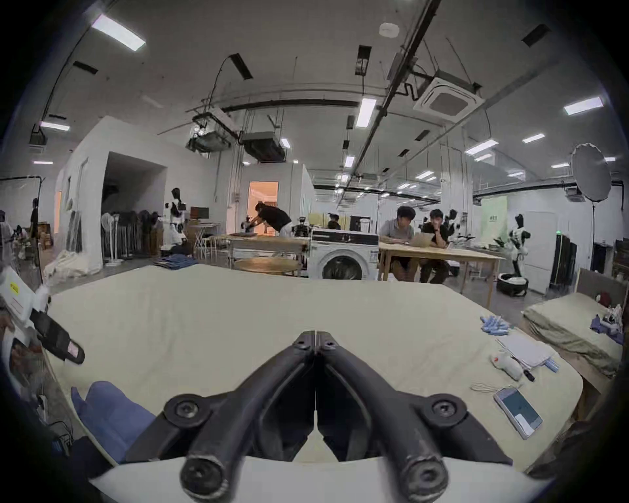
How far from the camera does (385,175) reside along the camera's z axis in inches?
325.36

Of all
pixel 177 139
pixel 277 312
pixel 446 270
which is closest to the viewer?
pixel 277 312

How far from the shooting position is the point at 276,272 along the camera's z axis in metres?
1.723

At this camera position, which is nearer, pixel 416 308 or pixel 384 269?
pixel 416 308

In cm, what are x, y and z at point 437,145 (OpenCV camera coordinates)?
(493.6, -425.4, 558.3)

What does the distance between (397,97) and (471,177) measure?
391.6 centimetres

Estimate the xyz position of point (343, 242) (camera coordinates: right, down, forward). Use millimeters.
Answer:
(242, -79, 1535)

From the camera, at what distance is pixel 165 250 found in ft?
9.772

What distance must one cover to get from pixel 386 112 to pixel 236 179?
522.1 cm

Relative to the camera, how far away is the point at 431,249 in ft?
5.816

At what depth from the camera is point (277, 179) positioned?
6.246 metres

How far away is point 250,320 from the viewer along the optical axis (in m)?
0.549

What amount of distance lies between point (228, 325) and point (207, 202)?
20.650 feet

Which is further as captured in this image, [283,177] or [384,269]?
[283,177]

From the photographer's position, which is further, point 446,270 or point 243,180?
point 243,180

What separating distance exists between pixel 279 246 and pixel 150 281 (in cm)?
112.8

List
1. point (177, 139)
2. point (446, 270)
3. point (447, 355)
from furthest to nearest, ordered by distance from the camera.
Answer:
point (177, 139)
point (446, 270)
point (447, 355)

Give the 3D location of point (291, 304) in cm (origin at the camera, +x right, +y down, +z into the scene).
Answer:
(-9.0, 20.8, 71.6)

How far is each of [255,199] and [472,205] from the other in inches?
313.87

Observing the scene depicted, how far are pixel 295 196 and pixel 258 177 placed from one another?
1587mm

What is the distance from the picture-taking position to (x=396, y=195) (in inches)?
322.74

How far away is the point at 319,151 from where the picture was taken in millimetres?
8251

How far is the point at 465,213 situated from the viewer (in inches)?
198.01
